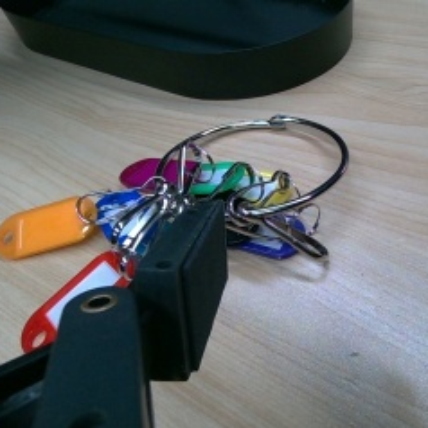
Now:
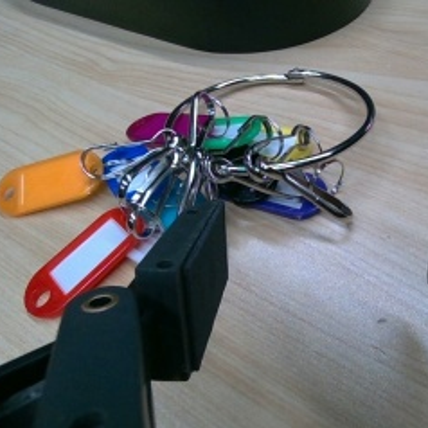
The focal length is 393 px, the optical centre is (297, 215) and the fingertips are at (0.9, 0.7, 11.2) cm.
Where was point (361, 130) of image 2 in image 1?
[338, 172]
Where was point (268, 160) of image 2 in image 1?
[249, 206]
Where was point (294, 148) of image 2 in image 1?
[274, 192]
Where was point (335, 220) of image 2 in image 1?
[312, 259]
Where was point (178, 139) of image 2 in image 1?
[167, 186]
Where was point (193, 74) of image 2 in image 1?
[183, 120]
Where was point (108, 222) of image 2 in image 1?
[102, 264]
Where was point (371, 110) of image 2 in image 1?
[345, 153]
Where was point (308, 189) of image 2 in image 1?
[286, 232]
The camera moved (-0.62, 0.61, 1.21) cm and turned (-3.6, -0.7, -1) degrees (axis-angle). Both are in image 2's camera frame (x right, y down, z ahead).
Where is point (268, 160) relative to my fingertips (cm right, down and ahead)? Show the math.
Match in image 1: (249, 206)
Lens distortion: small
With the camera's turn undone = (249, 206) rotated by (3.6, 0.7, 1) degrees = (254, 180)
Disparity in y = 180 - 160 = 20 px
Pixels from centre = 180 - 215 = -35 px
Depth = (focal length * move down - pixels from centre * move ahead) / disparity = (393 * 0.61 - (-35) * 1.21) / 20 = (239.73 - (-42.35)) / 20 = 282.08 / 20 = 14.1 cm
Right of the camera = (x - centre x) * depth / focal length = (268 - 297) * 14.1 / 393 = -1.0 cm
Down from the camera = (y - centre y) * depth / focal length = (160 - 215) * 14.1 / 393 = -2.0 cm
From the fingertips = (right, down, depth) - fingertips = (-1.0, -2.0, 14.1) - (0.9, 0.7, 11.2) = (-1.9, -2.7, 2.9) cm
Between the fingers? no
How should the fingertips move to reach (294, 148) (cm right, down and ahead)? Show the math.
Match in image 1: (274, 192)
Lens distortion: small
With the camera's turn undone = (274, 192) rotated by (3.6, 0.7, 1) degrees = (279, 167)
Disparity in y = 167 - 148 = 19 px
Pixels from centre = 167 - 215 = -48 px
Depth = (focal length * move down - pixels from centre * move ahead) / disparity = (393 * 0.61 - (-48) * 1.21) / 19 = (239.73 - (-58.08)) / 19 = 297.81 / 19 = 15.7 cm
Right of the camera = (x - centre x) * depth / focal length = (294 - 297) * 15.7 / 393 = -0.1 cm
Down from the camera = (y - centre y) * depth / focal length = (148 - 215) * 15.7 / 393 = -2.7 cm
From the fingertips = (right, down, depth) - fingertips = (-0.1, -2.7, 15.7) - (0.9, 0.7, 11.2) = (-1.0, -3.4, 4.5) cm
Between the fingers? no
